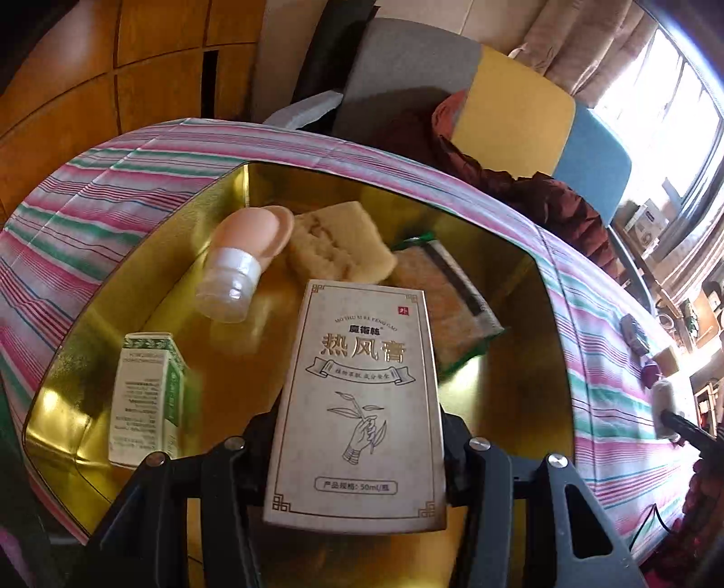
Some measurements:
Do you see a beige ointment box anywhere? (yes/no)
Yes
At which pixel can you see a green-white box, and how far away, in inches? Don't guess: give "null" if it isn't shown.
column 147, row 398, 3.9 in
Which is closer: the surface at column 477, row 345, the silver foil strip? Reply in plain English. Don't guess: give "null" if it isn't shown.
null
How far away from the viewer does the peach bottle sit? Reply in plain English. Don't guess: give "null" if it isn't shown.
6.1 in, roughly.
